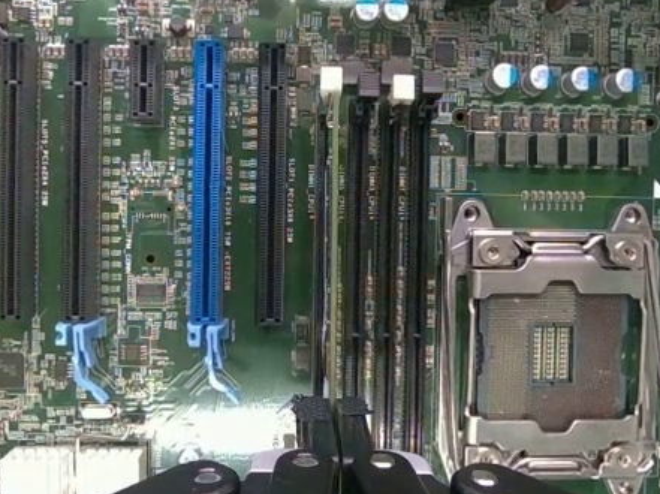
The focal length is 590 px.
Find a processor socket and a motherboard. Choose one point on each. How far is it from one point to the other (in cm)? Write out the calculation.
Processor socket: at (552, 348), depth ~ 19.8 cm
Motherboard: at (196, 178), depth ~ 18.8 cm
Gap across the image ~ 13.1 cm
Depth gap = 19.8 - 18.8 = 1.0 cm
Distance = sqrt(gap across the image**2 + depth gap**2) = sqrt(13.1**2 + 1.0**2) = 13.1 cm
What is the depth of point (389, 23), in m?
0.191
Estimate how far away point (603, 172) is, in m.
0.200
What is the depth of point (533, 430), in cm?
19.6
